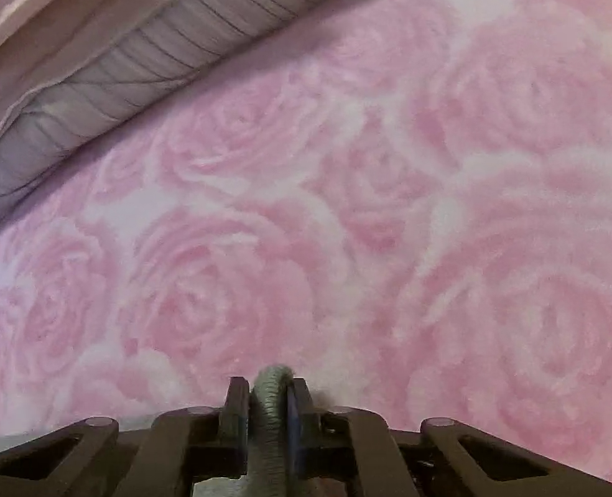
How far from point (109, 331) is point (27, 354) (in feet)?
0.233

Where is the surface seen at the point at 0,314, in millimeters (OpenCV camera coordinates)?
(-201, 41, 256)

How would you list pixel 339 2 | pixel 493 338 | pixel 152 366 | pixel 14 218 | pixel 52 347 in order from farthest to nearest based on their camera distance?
pixel 14 218, pixel 339 2, pixel 52 347, pixel 152 366, pixel 493 338

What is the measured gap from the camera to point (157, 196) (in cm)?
23.4

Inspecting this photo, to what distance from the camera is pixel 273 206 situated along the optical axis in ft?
0.609

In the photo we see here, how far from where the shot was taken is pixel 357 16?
9.63 inches

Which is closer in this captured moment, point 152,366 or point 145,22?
point 152,366

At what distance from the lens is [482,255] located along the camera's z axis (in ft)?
0.468

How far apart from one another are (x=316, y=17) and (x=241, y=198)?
147mm

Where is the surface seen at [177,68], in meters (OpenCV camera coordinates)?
(-0.088, -0.128, 0.301)

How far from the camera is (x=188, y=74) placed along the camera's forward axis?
30.6cm

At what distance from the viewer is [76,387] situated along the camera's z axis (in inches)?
7.12

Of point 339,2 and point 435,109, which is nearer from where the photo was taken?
point 435,109

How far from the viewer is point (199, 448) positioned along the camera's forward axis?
3.14 inches

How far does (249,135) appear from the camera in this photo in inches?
8.77

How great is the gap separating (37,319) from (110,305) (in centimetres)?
6.8

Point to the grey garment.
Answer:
(268, 438)

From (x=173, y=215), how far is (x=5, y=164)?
22.7 cm
